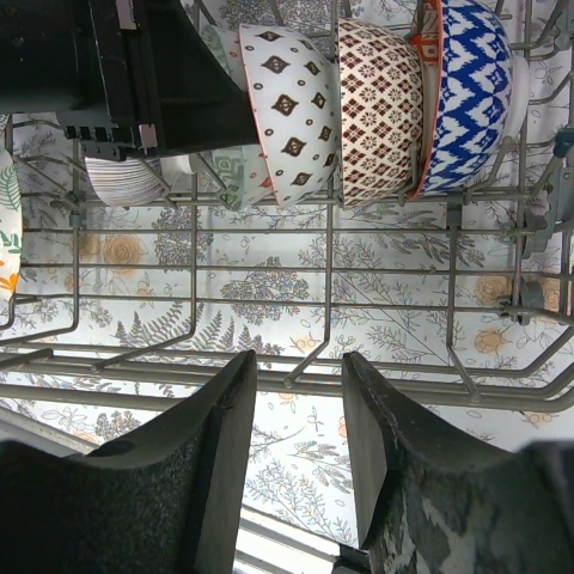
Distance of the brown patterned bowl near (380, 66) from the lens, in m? I'd say 0.24m.
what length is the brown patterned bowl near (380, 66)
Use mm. Best guess, 94mm.
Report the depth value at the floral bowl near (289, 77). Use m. Close to 0.25m.
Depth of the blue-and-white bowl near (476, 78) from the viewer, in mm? About 224mm.
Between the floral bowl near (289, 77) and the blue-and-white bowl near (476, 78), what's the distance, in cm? The distance is about 10cm.
